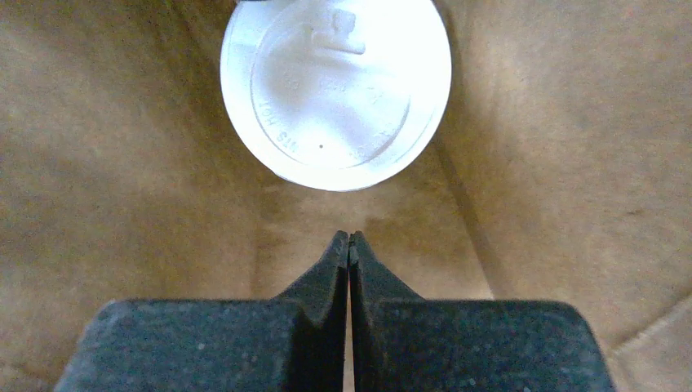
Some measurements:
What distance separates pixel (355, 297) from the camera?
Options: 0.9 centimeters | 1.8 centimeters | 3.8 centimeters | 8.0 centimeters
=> 8.0 centimeters
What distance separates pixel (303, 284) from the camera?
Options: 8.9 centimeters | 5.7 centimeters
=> 8.9 centimeters
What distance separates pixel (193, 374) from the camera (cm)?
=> 3.0 centimeters
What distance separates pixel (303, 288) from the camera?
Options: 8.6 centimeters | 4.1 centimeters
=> 8.6 centimeters
